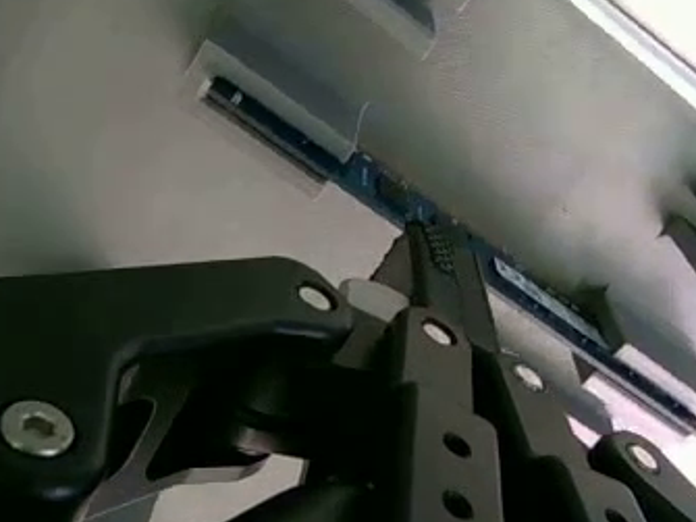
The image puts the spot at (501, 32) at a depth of 17.7 centimeters.
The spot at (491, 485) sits 9.0 centimeters from the camera.
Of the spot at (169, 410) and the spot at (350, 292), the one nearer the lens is the spot at (169, 410).
